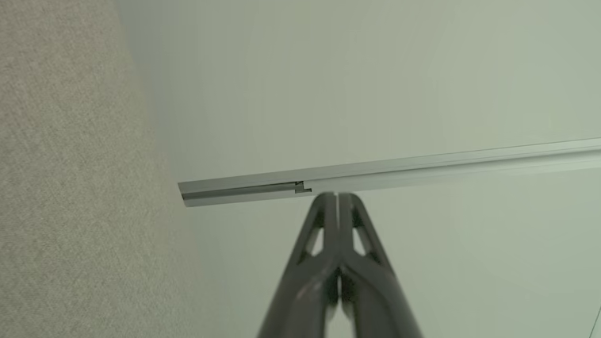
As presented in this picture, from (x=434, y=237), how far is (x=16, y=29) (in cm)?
60.0

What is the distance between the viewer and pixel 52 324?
0.221 meters

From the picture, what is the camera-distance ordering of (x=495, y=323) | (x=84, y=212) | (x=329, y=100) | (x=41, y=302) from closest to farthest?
(x=41, y=302)
(x=84, y=212)
(x=329, y=100)
(x=495, y=323)

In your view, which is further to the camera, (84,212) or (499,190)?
(499,190)

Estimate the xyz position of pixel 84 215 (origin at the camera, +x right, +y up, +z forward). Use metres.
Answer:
(-0.132, -0.029, 0.257)

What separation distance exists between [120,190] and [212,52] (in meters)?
0.278

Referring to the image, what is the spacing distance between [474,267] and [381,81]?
15.14 inches

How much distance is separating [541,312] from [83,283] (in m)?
0.795

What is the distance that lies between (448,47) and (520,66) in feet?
0.312

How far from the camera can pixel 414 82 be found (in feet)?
1.665

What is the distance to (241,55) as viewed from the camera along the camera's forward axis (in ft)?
1.677

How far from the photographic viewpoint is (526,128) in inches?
20.04

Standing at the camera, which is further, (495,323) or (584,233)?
(495,323)

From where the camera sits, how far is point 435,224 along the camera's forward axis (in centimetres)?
63.2

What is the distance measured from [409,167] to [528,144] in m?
0.174

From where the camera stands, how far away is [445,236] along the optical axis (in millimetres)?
640

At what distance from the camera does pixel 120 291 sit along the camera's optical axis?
286 mm

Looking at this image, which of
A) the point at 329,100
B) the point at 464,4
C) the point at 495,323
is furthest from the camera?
the point at 495,323

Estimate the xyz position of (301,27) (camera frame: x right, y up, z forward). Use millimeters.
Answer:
(2, 175, 482)

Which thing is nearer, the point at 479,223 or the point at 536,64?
the point at 536,64

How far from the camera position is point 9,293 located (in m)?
0.196

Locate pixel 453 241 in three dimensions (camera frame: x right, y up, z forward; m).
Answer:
(0.259, -0.125, 0.645)

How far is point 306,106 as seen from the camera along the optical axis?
1.761ft
